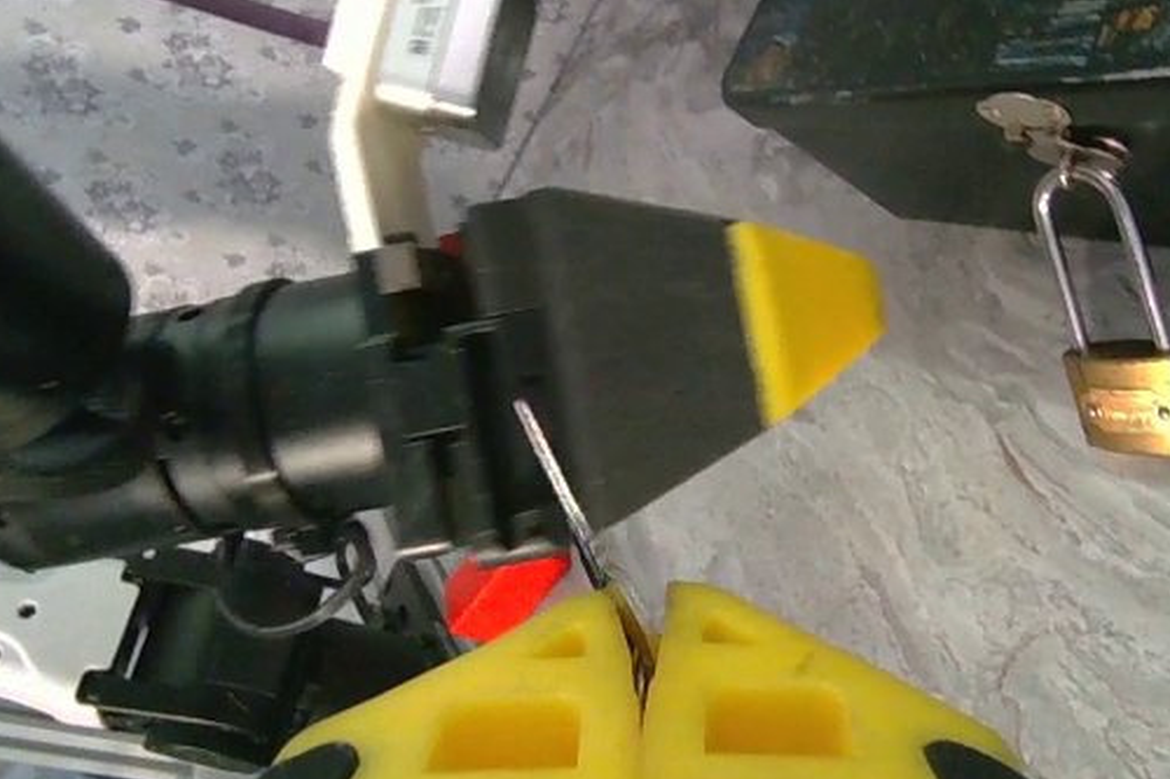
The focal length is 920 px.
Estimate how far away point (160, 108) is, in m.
0.635
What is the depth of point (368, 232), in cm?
18.3
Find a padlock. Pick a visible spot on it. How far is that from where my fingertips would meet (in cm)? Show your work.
Where the fingertips would meet: pixel (640, 644), depth ≈ 9.3 cm
Padlock: pixel (1145, 401), depth ≈ 21.3 cm
Ahead = object depth − fingertip depth = 21.3 − 9.3 = 12.0 cm
Right of the fingertips ≈ 12.0 cm
Down from the fingertips ≈ -1.1 cm
Straight-line distance = √(ahead² + right² + down²) = √(12.0² + 12.0² + (-1.1)²) = 17.0 cm
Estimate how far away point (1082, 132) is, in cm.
20.0
